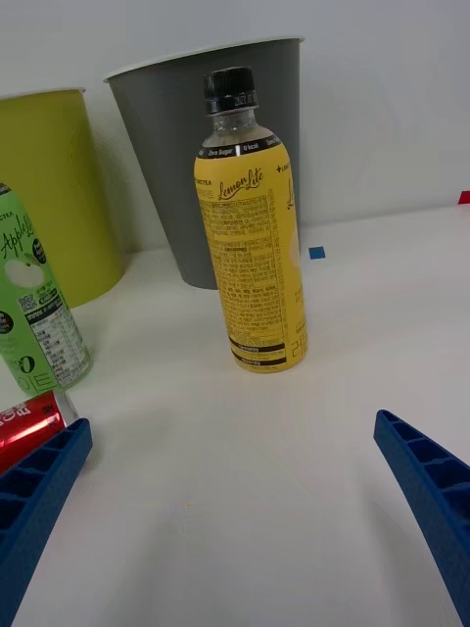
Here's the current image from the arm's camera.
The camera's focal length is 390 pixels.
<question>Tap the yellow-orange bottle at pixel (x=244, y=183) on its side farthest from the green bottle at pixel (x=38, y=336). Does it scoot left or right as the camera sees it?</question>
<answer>left</answer>
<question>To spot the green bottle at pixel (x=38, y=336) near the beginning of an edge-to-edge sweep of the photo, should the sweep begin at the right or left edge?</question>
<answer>left</answer>
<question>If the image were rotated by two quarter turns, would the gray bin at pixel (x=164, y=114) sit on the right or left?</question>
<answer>right</answer>
